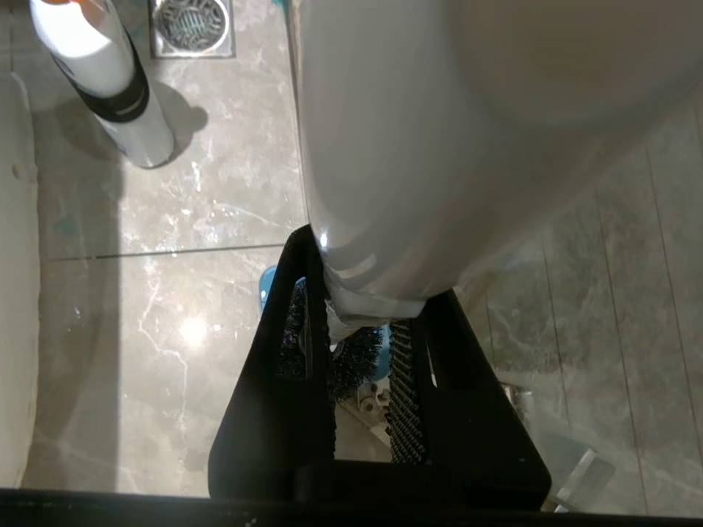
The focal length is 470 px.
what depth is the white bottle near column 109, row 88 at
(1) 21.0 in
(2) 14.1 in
2
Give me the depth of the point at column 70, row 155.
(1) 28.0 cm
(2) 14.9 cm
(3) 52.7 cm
3
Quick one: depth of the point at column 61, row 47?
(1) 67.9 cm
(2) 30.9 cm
2
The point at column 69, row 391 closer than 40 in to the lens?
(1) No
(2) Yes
2
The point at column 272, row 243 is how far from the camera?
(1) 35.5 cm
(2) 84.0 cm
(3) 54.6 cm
3
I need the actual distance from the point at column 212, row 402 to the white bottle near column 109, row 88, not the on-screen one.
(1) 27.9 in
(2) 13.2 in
2
